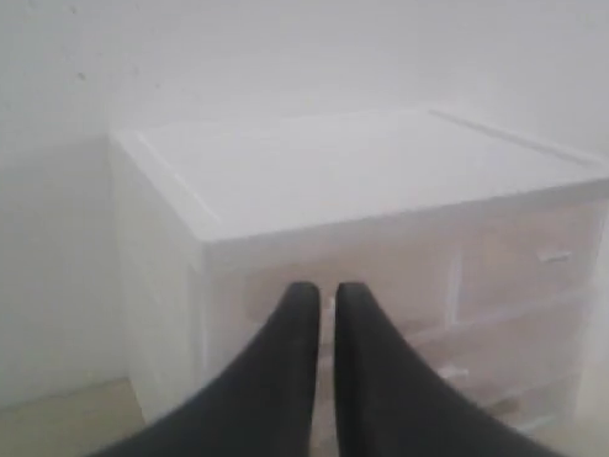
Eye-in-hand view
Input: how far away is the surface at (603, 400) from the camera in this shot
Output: approx. 56.7cm
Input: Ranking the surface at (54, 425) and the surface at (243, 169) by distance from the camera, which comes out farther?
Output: the surface at (54, 425)
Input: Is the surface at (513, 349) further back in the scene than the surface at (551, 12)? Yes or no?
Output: no
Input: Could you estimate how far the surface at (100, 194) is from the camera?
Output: approx. 47.1cm
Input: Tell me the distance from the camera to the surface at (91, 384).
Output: approx. 54.1cm
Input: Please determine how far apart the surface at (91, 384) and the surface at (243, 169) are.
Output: approx. 24.5cm
